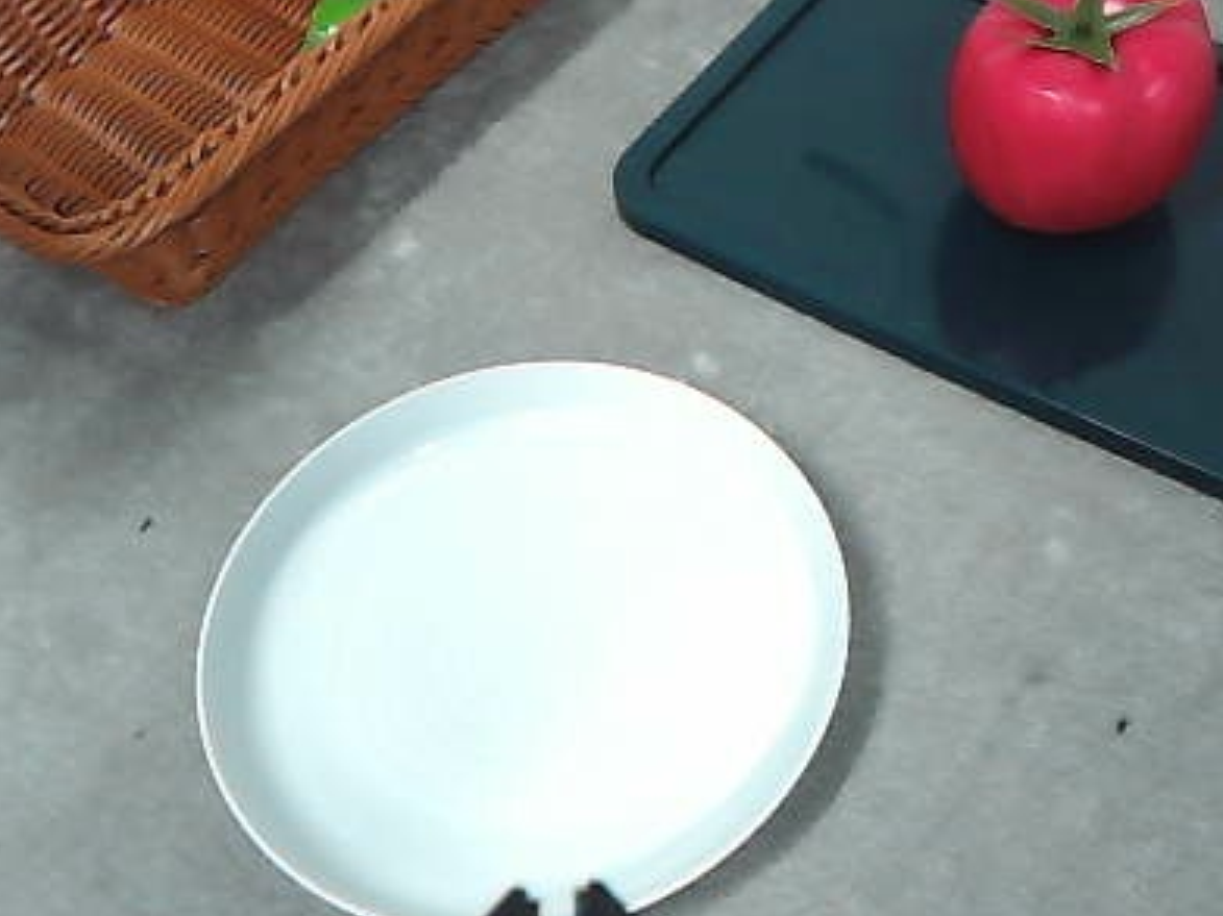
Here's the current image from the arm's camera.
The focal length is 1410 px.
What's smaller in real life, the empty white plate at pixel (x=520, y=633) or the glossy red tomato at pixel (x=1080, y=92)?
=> glossy red tomato
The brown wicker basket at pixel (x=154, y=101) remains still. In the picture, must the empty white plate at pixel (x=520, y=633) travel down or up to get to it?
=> up
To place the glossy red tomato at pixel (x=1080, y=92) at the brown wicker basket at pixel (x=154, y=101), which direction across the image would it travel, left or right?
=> left
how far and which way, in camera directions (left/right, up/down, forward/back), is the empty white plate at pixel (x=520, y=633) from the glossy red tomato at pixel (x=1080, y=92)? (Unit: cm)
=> left by 15.7 / down by 15.2 / forward by 1.3
